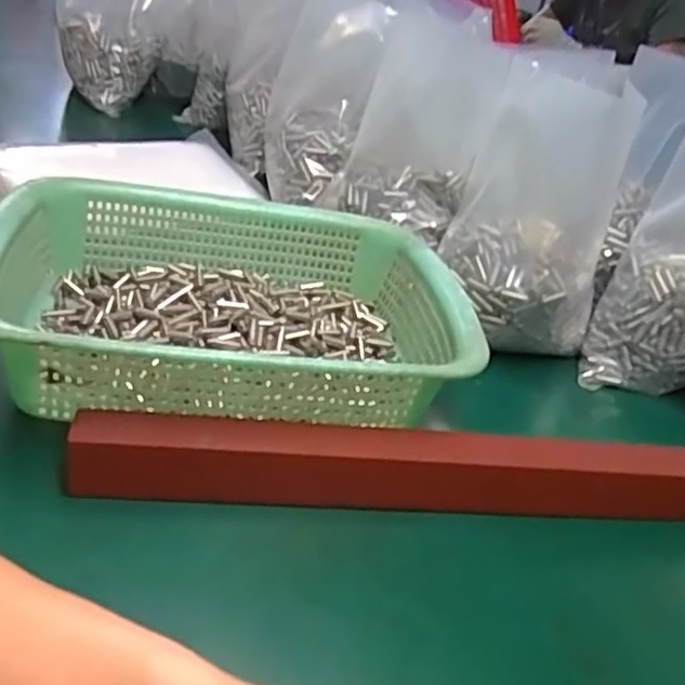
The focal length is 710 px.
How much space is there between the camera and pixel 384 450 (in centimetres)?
38.4

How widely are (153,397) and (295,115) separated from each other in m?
0.409

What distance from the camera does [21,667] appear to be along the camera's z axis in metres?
0.239

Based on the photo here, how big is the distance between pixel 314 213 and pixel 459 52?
170 mm

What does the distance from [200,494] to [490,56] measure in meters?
0.410

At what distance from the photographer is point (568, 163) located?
52.4 cm

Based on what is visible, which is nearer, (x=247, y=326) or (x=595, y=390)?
(x=247, y=326)

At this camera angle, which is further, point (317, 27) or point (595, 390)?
point (317, 27)

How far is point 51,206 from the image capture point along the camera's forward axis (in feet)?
1.598

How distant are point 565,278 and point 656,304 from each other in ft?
0.221

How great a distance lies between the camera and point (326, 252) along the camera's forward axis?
0.562 metres

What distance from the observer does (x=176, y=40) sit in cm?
85.7

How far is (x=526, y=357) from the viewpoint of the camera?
57.0cm

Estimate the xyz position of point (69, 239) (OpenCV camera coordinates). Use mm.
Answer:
(-197, -74, 508)

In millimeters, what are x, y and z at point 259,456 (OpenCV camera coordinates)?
(-43, 58, 368)

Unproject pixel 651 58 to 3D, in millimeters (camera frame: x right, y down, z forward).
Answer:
(256, -235, 578)

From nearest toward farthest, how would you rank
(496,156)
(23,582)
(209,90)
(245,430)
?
(23,582) → (245,430) → (496,156) → (209,90)

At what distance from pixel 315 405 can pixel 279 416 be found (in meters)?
0.021

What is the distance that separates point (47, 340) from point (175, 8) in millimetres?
635

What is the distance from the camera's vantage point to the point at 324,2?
67.5 centimetres

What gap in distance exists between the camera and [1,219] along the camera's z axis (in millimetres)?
423

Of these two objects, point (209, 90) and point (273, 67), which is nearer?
point (273, 67)

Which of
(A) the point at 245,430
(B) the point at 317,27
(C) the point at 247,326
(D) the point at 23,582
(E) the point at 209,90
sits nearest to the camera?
(D) the point at 23,582
